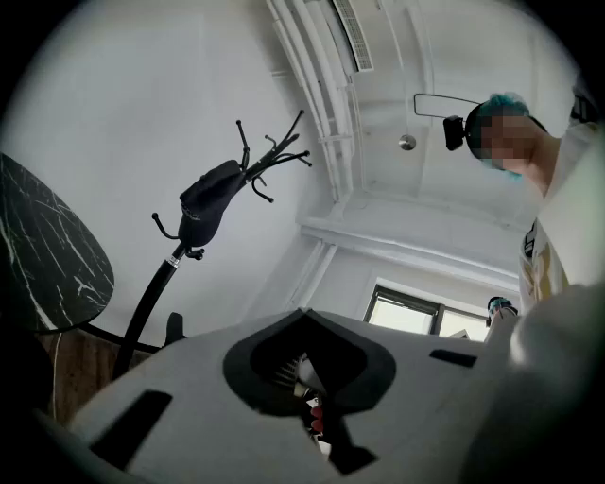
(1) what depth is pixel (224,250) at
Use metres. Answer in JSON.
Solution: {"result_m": 1.14}
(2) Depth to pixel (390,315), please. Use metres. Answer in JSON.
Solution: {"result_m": 1.55}
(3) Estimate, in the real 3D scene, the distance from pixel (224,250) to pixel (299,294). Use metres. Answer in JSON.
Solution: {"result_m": 0.97}
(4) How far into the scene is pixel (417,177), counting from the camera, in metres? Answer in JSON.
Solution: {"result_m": 1.69}
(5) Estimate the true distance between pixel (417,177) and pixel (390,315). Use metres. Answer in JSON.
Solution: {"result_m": 2.00}
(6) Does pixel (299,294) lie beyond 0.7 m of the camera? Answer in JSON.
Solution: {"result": true}
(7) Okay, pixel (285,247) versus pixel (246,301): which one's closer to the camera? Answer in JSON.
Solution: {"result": "pixel (246,301)"}
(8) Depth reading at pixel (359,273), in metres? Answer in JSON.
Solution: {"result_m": 1.67}
